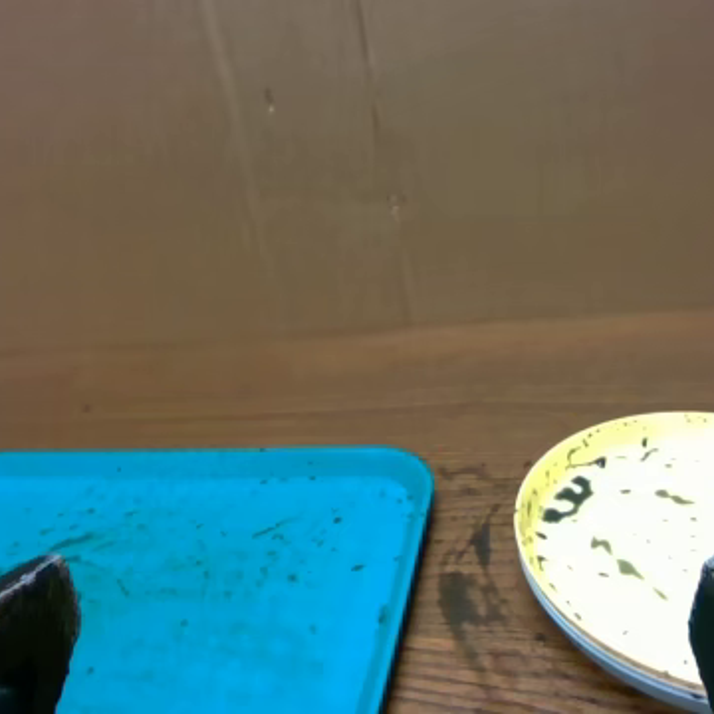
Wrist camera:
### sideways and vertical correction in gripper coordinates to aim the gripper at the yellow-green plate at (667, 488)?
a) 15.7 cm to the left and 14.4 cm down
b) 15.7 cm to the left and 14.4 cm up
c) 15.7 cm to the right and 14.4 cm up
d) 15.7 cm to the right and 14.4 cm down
d

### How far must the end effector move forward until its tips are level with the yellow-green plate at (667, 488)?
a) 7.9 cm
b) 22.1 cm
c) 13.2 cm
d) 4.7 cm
b

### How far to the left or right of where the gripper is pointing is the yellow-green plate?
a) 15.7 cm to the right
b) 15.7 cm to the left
a

